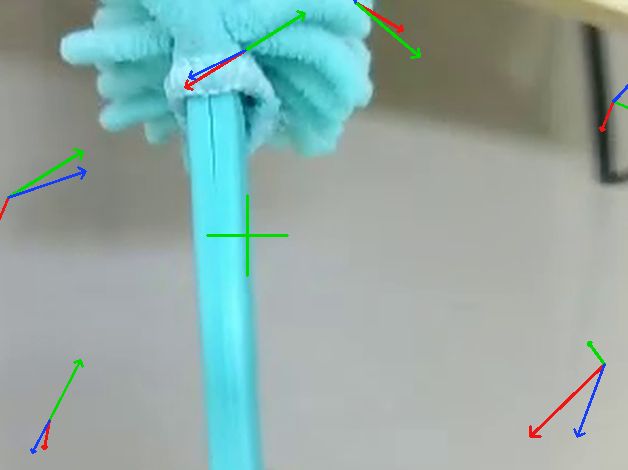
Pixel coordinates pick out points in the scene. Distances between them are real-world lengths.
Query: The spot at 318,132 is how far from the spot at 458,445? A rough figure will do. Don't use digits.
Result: Twenty-five centimetres
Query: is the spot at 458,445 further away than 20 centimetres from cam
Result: Yes
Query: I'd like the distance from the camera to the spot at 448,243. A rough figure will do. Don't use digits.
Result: Thirty-nine centimetres
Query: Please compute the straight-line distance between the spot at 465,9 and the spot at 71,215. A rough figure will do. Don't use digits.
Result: Twenty-five centimetres
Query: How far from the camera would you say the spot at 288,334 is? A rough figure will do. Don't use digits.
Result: Thirty-six centimetres
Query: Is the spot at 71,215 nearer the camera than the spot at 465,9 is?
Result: Yes
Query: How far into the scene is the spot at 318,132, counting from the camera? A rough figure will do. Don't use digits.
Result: Seventeen centimetres
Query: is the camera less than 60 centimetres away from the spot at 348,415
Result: Yes
